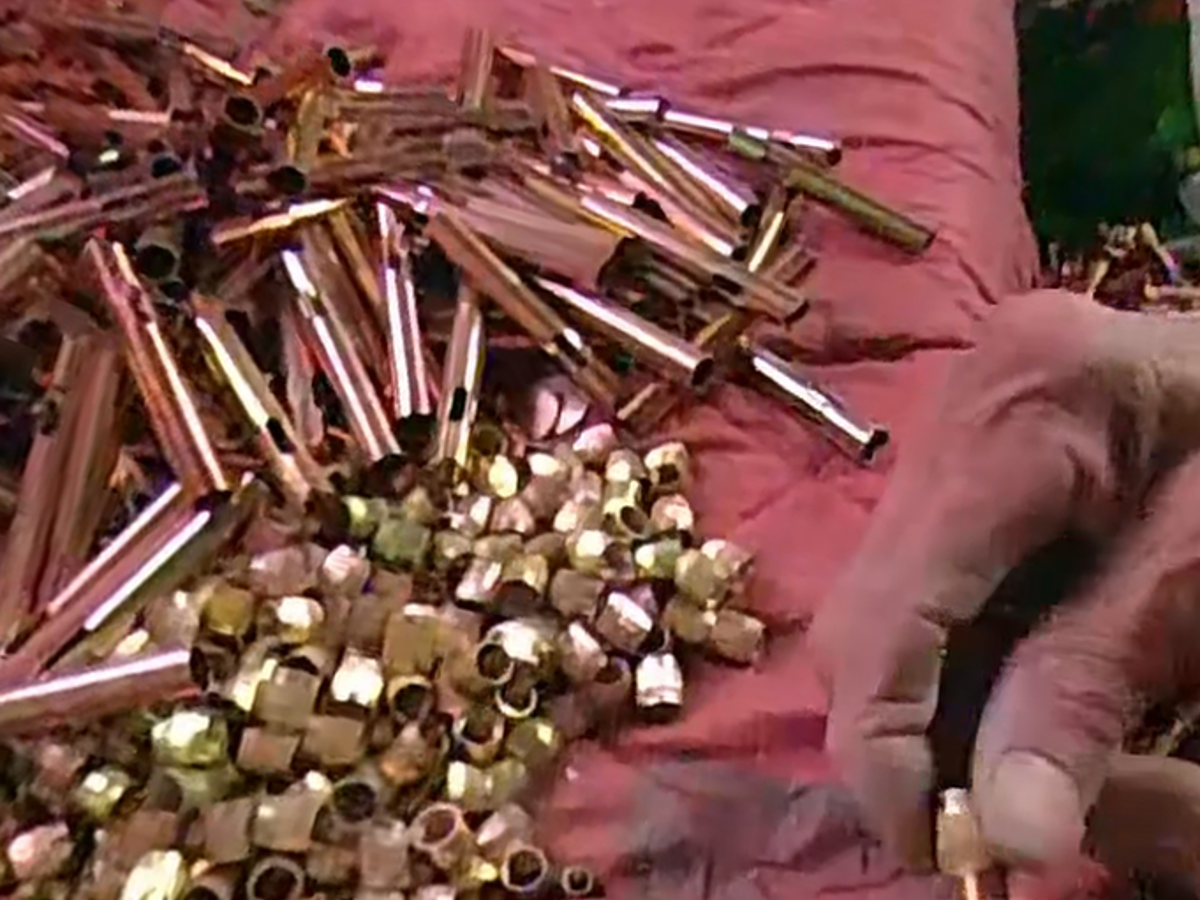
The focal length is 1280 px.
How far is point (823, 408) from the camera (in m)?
0.388
